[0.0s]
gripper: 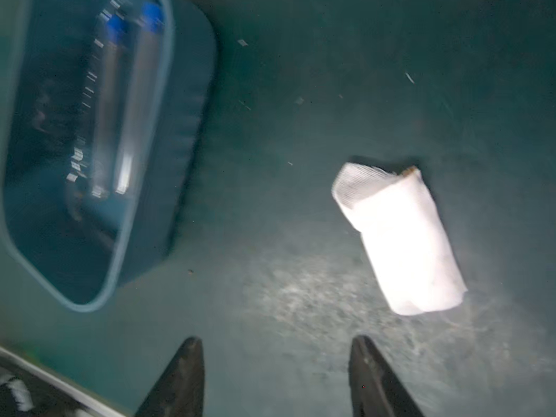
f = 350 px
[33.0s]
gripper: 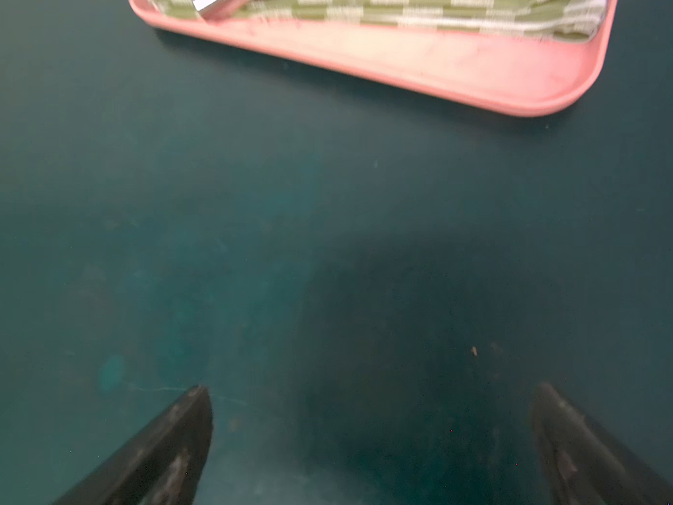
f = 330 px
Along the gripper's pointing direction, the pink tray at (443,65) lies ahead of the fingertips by 14 cm.
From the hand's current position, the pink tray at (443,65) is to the right.
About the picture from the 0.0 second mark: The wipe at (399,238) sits 14 cm from the gripper's fingertips.
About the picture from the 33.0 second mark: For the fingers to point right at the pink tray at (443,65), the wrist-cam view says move up.
